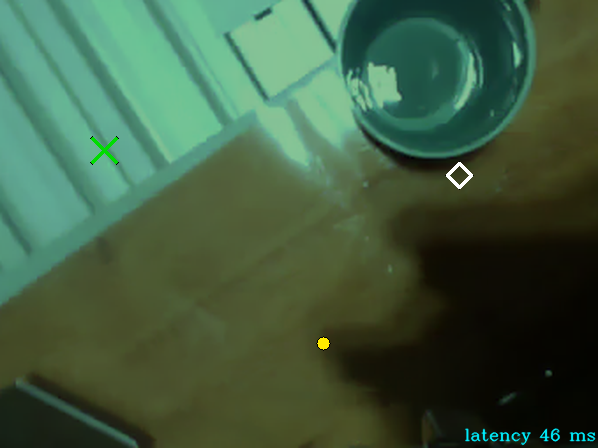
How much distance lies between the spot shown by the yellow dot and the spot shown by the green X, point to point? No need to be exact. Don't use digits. six inches
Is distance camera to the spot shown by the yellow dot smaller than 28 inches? yep
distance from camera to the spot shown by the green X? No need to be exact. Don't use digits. eighteen inches
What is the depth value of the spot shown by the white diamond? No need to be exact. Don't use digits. seventeen inches
